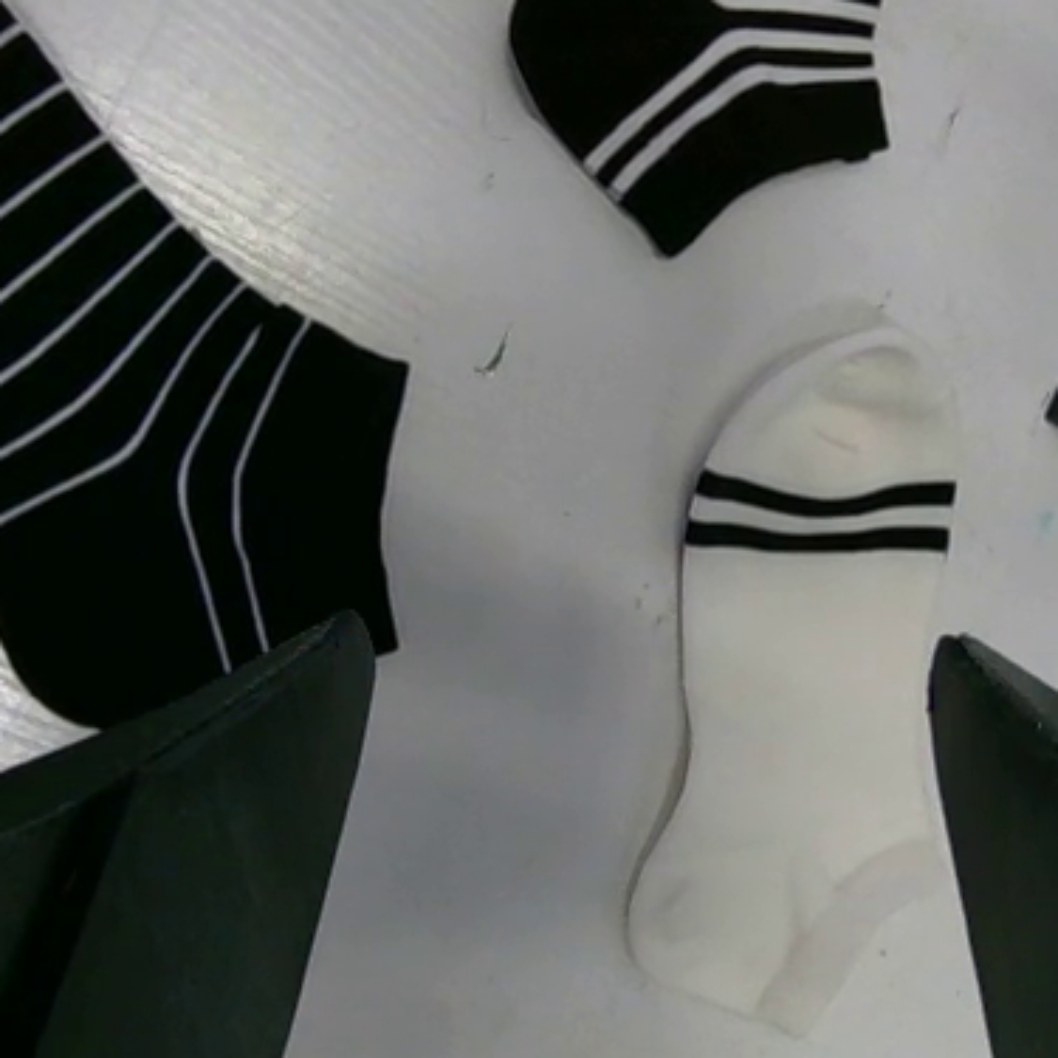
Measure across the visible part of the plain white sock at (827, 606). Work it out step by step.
Physical size ≈ 19.3 cm
Edges: (766, 1020), (869, 331)
Size in the image = √((869 − 766)² + (1020 − 331)²) = 697 px
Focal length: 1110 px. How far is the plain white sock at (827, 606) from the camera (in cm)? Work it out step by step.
Distance = focal length × physical size / size in the image = 1110 × 19.3 / 697 = 30.7 cm
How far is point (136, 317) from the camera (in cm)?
22.8
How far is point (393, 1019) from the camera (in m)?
0.273
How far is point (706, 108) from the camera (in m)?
0.272
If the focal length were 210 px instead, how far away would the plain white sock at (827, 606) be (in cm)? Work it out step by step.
Distance = focal length × physical size / size in the image = 210 × 19.3 / 697 = 5.8 cm
